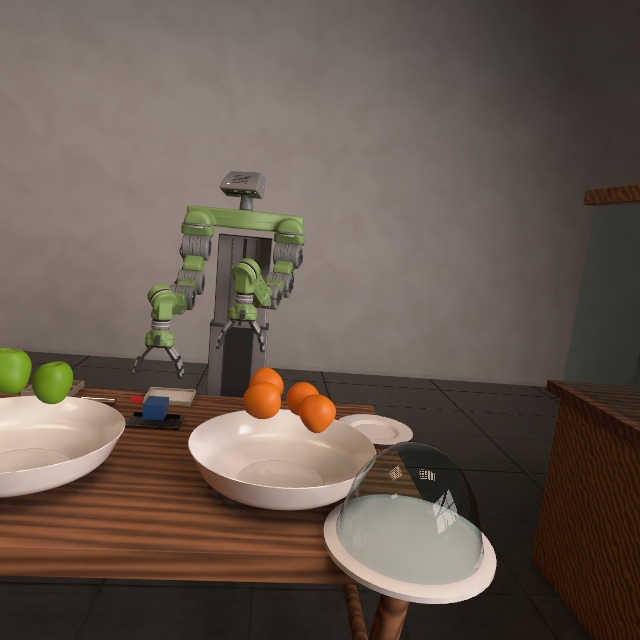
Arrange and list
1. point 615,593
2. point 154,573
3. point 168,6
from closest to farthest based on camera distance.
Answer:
point 154,573 < point 615,593 < point 168,6

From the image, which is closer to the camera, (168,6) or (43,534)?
(43,534)

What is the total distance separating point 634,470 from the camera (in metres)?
1.87

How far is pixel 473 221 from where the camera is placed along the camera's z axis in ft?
17.60

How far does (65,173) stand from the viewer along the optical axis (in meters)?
4.93

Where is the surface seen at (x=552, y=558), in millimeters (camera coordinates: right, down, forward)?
(1058, 1085, 2326)

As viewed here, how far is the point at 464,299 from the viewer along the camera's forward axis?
550.8 cm

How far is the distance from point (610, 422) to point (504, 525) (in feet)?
3.70

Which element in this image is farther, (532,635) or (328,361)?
(328,361)

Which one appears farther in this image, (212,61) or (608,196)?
(212,61)

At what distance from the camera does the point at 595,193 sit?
83.67 inches

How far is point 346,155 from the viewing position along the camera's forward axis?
16.840ft

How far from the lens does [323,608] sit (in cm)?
204.6

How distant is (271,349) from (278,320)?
12.64 inches

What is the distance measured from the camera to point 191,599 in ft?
6.64

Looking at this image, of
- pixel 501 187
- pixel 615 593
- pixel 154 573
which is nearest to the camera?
pixel 154 573

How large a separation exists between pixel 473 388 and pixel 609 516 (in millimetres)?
3480

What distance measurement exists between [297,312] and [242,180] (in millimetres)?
3255

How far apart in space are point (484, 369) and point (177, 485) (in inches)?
190.14

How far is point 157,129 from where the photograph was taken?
493.5 centimetres

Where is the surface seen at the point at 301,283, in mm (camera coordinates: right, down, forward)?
(-193, -380, 5323)

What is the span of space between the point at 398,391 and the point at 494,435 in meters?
1.15

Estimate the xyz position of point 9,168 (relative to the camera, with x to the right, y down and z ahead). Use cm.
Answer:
(-296.5, -144.7, 488.2)
